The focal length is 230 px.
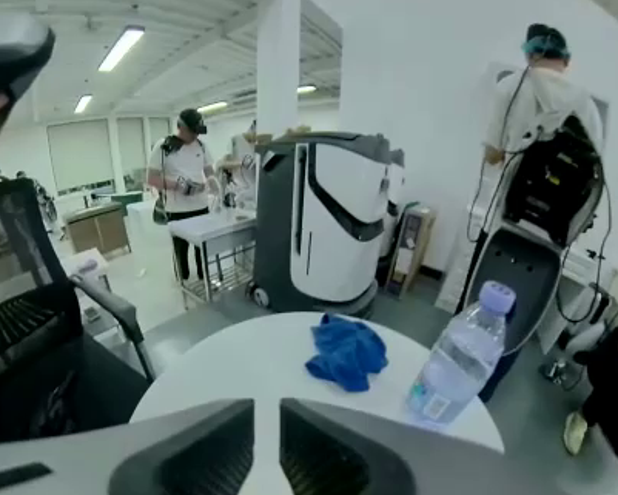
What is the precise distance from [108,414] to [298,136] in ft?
4.192

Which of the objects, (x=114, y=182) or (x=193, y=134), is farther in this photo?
(x=114, y=182)

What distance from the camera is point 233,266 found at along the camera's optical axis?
211.5 cm

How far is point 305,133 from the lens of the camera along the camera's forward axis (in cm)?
113.0

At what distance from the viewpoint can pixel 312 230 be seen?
3.774ft

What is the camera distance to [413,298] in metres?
1.775

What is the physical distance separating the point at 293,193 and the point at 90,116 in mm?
6034

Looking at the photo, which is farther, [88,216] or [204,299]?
[88,216]

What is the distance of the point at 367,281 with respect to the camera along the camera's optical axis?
1364 mm

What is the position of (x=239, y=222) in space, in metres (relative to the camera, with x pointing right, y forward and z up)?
(-0.482, 1.594, 0.182)

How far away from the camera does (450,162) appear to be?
1.849 metres

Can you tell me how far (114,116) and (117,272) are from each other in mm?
4523

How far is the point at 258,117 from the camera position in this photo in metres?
1.659

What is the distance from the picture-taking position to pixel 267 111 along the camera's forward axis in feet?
5.261

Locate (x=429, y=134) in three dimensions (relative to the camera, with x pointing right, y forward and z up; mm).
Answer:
(1039, 1885, 971)

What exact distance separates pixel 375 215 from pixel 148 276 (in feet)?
7.597

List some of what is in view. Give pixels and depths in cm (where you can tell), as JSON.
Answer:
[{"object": "water bottle", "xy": [461, 356]}, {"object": "blue cloth", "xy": [349, 353], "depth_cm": 29.7}]

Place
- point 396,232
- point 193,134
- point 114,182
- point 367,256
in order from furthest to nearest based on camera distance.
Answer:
point 114,182
point 396,232
point 193,134
point 367,256
